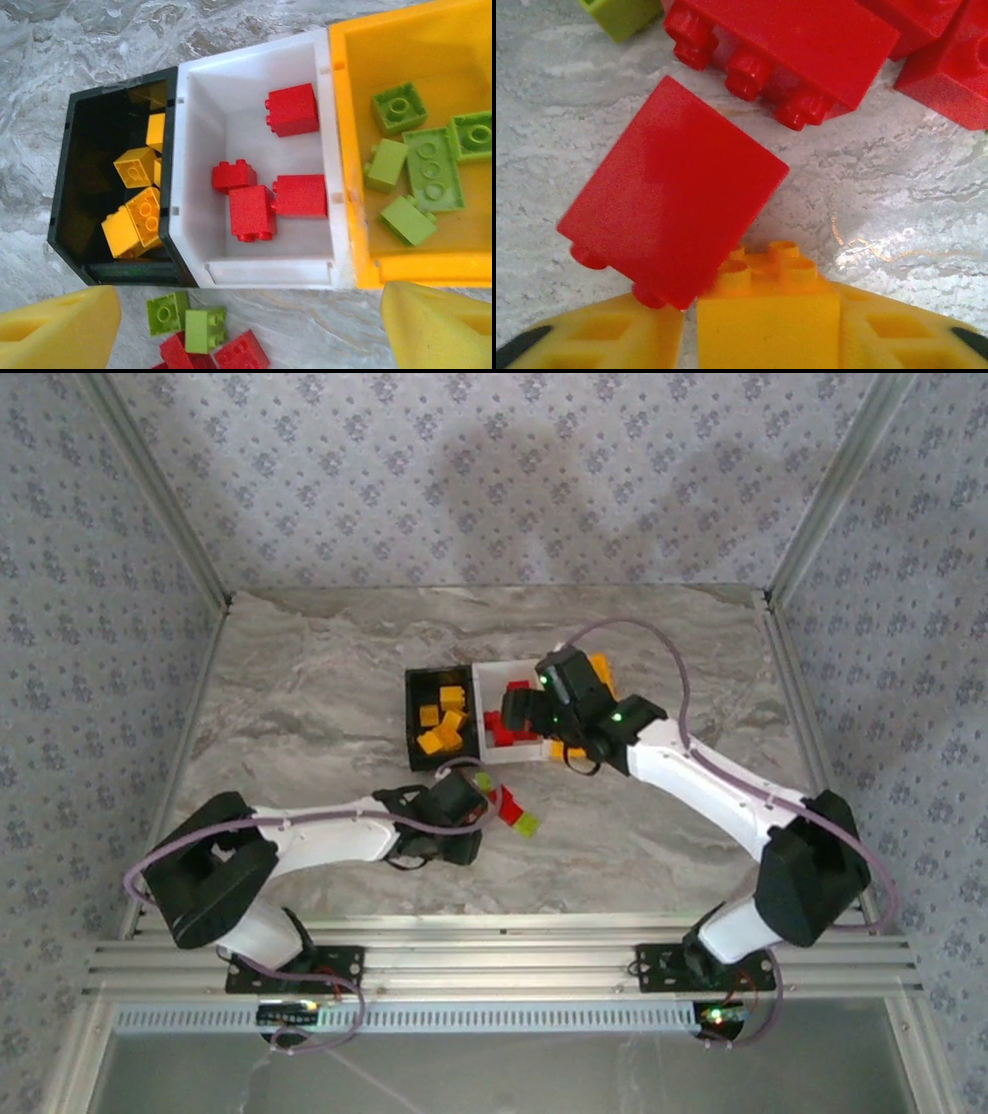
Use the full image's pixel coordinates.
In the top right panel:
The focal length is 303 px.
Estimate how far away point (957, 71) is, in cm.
7.8
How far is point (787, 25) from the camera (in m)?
0.060
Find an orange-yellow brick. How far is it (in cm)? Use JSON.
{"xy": [765, 315], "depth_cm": 6.5}
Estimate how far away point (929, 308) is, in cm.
10.4
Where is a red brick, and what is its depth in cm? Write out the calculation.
Location: (672, 200)
Edge pixels: (621, 273), (729, 122)
Apparent size = √((729 − 621)² + (273 − 122)²) = 186 px
Real size ≈ 3.8 cm
Distance = focal length × real size / apparent size = 303 × 3.8 / 186 = 6.2 cm
